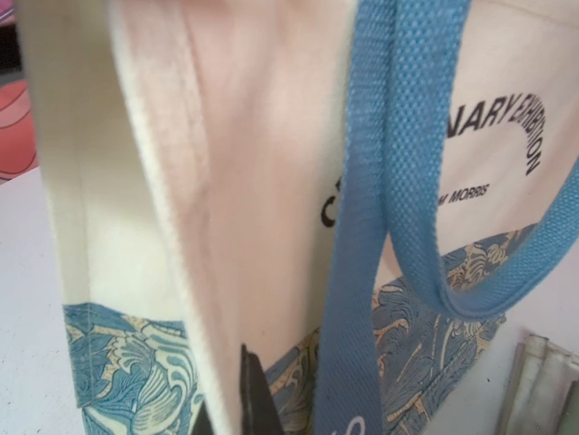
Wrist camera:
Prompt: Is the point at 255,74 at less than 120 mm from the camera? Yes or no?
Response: Yes

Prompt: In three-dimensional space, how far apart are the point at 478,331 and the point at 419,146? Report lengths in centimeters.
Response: Roughly 24.3 cm

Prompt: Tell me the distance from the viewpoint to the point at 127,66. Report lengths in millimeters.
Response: Roughly 45 mm

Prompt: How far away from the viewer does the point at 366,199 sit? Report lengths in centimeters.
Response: Roughly 9.8 cm

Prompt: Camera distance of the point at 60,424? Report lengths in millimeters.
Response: Roughly 247 mm

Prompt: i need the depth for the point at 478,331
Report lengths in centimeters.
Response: Roughly 28.5 cm

